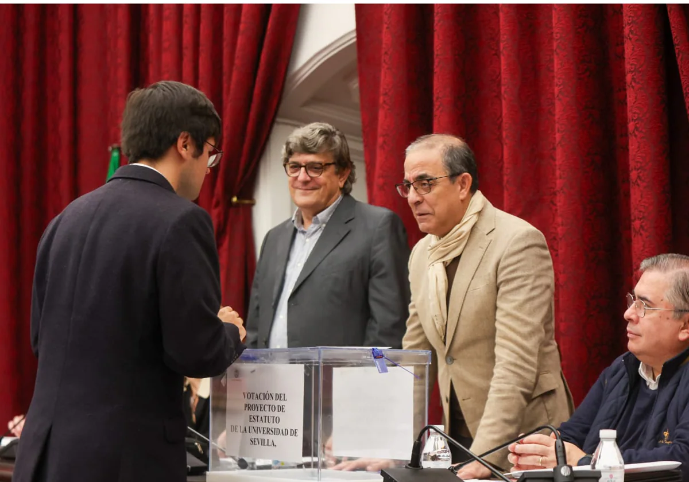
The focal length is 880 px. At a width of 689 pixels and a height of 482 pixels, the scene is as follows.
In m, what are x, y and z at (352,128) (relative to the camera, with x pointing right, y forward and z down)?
(0.05, 5.45, -0.69)

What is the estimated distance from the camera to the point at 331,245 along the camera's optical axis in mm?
3320

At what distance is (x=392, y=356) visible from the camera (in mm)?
1968

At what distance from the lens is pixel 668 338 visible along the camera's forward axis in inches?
89.1

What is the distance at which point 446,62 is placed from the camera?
3.92m

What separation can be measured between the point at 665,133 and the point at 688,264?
98 centimetres

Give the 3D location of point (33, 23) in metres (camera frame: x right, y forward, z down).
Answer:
(-2.10, 5.96, -1.47)

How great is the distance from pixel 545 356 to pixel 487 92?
5.36 ft

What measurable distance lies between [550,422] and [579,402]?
0.85m

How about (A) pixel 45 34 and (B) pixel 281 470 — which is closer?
(B) pixel 281 470

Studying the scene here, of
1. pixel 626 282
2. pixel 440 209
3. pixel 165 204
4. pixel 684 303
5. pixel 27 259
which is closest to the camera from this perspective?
pixel 165 204

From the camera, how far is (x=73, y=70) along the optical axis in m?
5.98

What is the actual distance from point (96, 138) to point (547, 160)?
3420 millimetres

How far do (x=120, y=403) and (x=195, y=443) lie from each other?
2.65 ft

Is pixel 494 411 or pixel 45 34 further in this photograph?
pixel 45 34

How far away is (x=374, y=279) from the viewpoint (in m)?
3.26

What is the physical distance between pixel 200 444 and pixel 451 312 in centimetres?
85

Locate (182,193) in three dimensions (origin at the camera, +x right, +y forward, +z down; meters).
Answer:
(-0.37, 2.04, -0.11)

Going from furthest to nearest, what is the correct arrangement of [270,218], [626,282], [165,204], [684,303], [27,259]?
[27,259] → [270,218] → [626,282] → [684,303] → [165,204]

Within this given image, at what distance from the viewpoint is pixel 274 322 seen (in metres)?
3.40

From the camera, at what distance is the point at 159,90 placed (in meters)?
2.01

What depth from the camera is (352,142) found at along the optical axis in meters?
5.43

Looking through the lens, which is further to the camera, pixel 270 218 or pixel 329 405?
pixel 270 218
